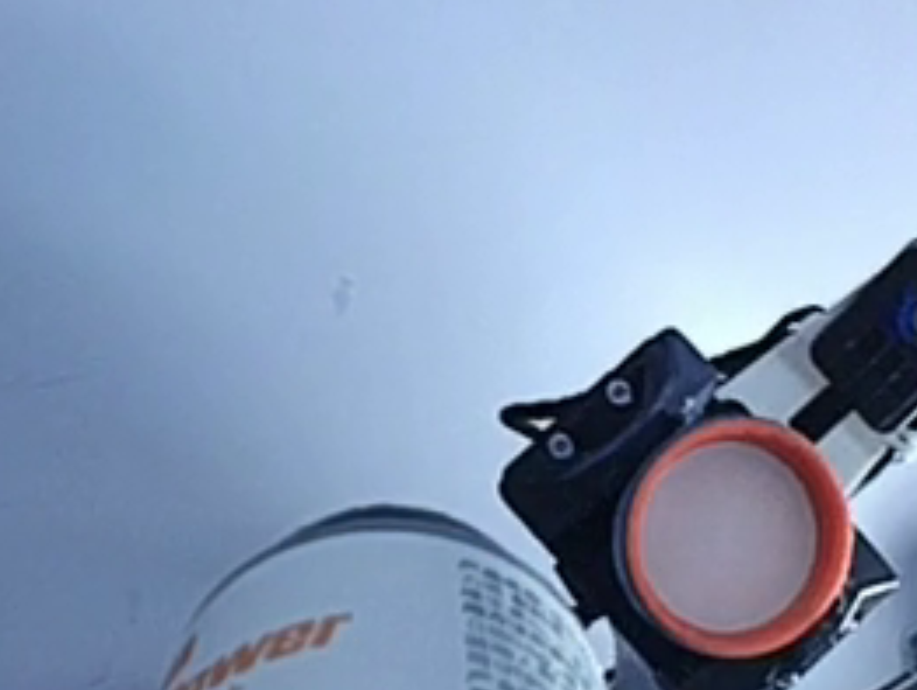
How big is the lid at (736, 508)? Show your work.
True size ≈ 5.1 cm
Edges: (736, 422), (736, 656)
Apparent size = 656 - 422 = 234 px
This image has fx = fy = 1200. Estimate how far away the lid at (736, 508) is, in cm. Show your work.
Depth = focal length · true size / apparent size = 1200 · 5.1 / 234 = 26.2 cm
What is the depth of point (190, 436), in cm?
80.7
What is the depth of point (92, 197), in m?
0.77
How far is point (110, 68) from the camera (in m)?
0.75
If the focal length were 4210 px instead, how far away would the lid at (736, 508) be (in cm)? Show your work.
Depth = focal length · true size / apparent size = 4210 · 5.1 / 234 = 91.8 cm
